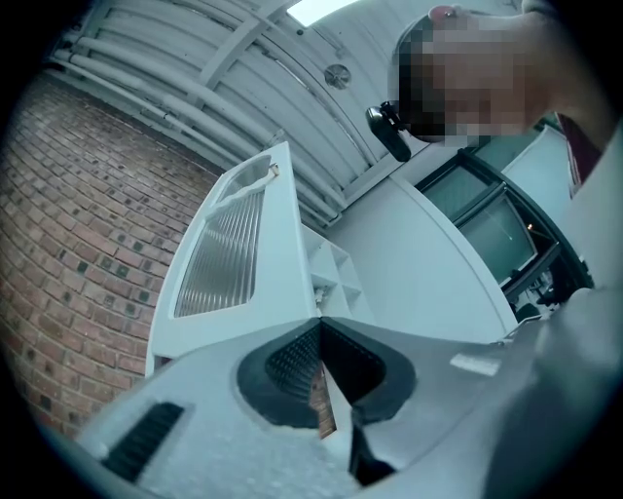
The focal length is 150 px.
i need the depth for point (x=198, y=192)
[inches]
The depth is 29.3 in.
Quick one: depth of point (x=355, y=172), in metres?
Its depth is about 1.690 m.
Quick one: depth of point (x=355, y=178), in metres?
About 1.763 m from the camera.
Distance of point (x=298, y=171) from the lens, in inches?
Around 46.3 in.
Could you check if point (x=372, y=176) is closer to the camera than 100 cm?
no
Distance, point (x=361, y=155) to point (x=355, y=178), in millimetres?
It's about 307 mm.
